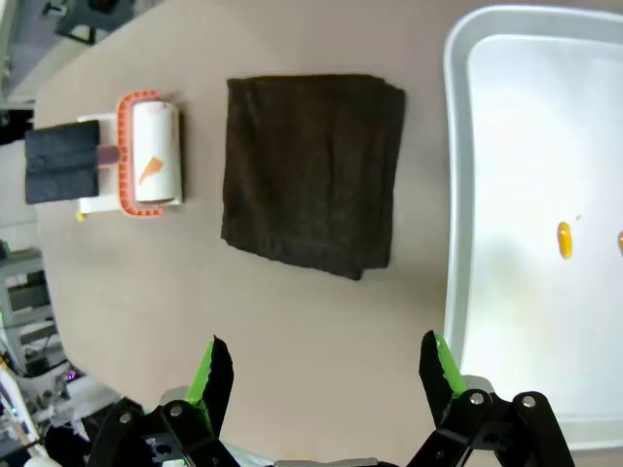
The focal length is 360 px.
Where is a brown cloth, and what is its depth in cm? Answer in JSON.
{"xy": [314, 140], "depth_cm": 29.1}
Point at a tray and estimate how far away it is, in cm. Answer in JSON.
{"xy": [535, 72], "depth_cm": 21.1}
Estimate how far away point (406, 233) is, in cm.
27.9
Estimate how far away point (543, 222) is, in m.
0.228
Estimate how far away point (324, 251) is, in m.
0.303
